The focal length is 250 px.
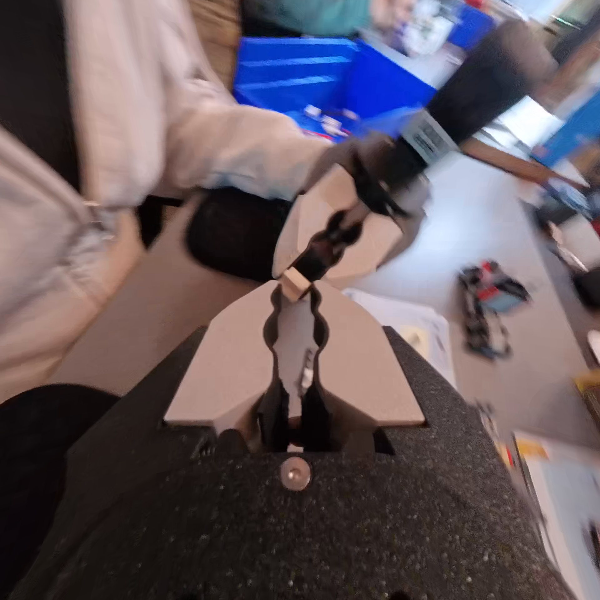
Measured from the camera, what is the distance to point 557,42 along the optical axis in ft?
7.812

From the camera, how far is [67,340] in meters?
0.209

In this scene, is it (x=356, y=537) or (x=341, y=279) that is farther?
(x=341, y=279)

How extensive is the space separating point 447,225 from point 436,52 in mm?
982

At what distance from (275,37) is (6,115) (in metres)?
0.802

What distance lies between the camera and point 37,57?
143 mm

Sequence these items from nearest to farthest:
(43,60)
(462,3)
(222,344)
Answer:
(222,344) < (43,60) < (462,3)

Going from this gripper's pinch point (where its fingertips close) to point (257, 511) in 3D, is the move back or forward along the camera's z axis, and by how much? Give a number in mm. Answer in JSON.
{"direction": "back", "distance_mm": 100}

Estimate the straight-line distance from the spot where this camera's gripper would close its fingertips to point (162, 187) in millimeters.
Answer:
346

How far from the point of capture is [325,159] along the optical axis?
17.3 cm

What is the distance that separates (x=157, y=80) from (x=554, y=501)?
52.2 centimetres

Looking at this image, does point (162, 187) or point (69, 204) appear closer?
point (69, 204)

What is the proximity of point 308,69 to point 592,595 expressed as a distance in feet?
2.330

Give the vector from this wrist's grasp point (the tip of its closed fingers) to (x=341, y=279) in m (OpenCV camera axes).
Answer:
(0.028, -0.005, 0.013)

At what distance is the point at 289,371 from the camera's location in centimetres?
23.4

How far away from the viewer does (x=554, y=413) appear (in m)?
0.281

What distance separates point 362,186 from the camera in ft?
0.616

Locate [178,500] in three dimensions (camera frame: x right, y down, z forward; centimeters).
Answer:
(-2.2, 3.7, 4.6)

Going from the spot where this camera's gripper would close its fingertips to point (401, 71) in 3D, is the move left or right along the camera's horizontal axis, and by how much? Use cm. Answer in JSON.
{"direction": "right", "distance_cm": 18.4}

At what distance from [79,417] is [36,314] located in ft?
0.297

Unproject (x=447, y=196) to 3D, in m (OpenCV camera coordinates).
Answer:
(0.276, -0.195, 0.472)

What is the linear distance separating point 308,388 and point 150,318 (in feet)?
0.512

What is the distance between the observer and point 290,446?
0.204 meters

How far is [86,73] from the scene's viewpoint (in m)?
0.161

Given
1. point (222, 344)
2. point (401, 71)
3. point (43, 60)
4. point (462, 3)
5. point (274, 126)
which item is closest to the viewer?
point (222, 344)

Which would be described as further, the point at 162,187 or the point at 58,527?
the point at 162,187

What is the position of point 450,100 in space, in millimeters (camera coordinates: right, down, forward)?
(90, -119, 150)
